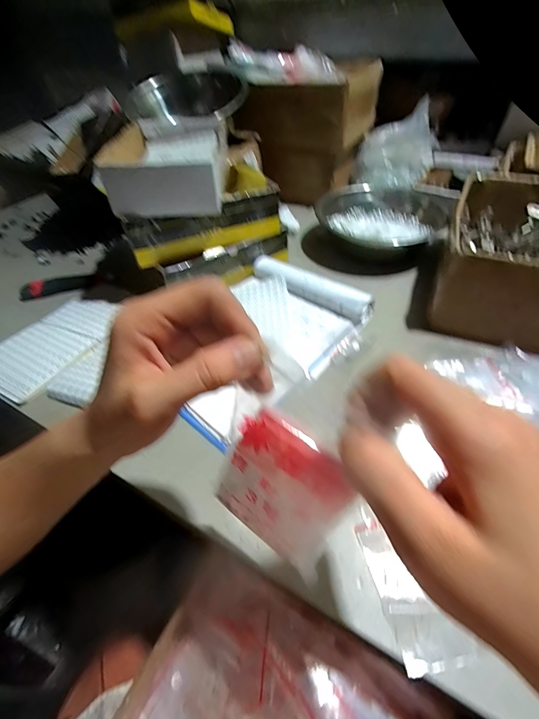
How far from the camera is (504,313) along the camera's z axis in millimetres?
434

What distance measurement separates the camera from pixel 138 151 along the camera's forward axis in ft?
1.830

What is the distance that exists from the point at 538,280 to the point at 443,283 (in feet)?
0.337

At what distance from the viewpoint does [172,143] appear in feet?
1.847

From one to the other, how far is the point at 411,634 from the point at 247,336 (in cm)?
27.7

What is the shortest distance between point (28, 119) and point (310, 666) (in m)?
1.736

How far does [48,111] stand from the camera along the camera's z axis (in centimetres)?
112.3

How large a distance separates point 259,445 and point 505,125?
94.9 cm

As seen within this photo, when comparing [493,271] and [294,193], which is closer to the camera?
[493,271]

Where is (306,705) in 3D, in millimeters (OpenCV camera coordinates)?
(33, 304, 286)

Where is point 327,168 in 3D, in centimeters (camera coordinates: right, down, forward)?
(13.0, -42.8, 72.9)

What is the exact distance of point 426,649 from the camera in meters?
0.254

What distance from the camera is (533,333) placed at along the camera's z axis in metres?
0.436

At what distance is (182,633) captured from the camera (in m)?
0.327

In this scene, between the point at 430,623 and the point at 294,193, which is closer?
the point at 430,623

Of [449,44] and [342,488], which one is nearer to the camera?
[342,488]

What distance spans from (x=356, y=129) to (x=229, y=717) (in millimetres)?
969

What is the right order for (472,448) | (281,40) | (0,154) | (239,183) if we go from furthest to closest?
(0,154) → (281,40) → (239,183) → (472,448)

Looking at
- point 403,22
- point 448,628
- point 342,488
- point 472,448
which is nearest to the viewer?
point 472,448

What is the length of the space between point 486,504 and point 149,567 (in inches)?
41.51

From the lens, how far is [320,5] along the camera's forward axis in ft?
2.504

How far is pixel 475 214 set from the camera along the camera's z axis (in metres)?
0.622

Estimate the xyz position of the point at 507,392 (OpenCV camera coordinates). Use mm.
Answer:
(299, 41, 408)
